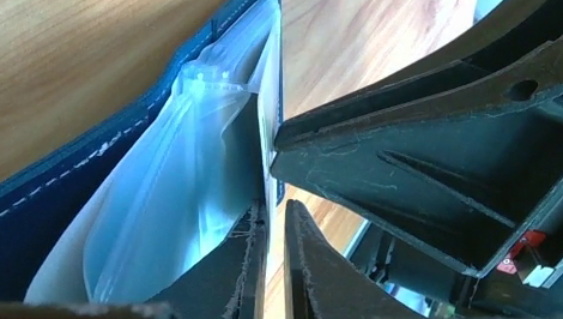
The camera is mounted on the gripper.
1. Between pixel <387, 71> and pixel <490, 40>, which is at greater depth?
Pixel <387, 71>.
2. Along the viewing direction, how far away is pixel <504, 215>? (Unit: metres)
~0.165 m.
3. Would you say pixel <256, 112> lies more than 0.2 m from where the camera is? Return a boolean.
False
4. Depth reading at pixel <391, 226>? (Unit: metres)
~0.176 m.
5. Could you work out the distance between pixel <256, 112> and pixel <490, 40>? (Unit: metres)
~0.082 m.
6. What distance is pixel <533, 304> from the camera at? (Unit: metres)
~0.329 m.
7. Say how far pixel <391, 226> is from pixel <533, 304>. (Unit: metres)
~0.208 m.
